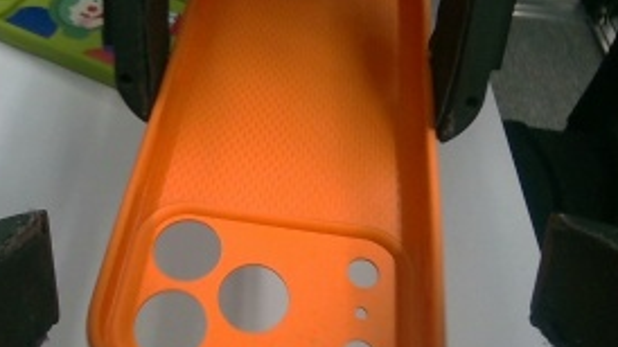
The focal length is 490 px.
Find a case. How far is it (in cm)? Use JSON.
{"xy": [280, 206], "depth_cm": 12.9}
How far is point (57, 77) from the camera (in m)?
0.267
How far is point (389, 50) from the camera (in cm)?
15.3
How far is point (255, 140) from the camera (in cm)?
13.8
